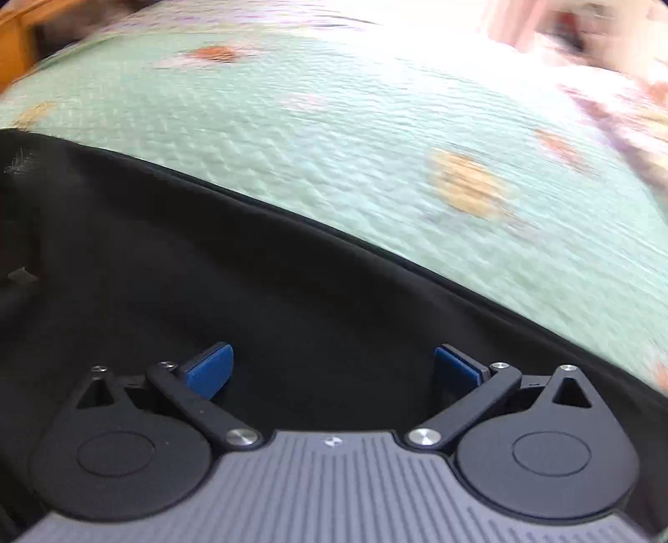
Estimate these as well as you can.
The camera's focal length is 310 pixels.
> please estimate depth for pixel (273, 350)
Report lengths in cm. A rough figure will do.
17 centimeters.
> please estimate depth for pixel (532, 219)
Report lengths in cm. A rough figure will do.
28 centimeters.
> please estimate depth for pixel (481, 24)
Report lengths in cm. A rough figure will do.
130 centimeters.
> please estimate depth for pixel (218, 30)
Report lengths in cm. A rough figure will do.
58 centimeters.
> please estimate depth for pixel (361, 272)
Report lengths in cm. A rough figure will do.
21 centimeters.
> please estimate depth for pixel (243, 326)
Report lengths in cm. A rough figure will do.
18 centimeters.
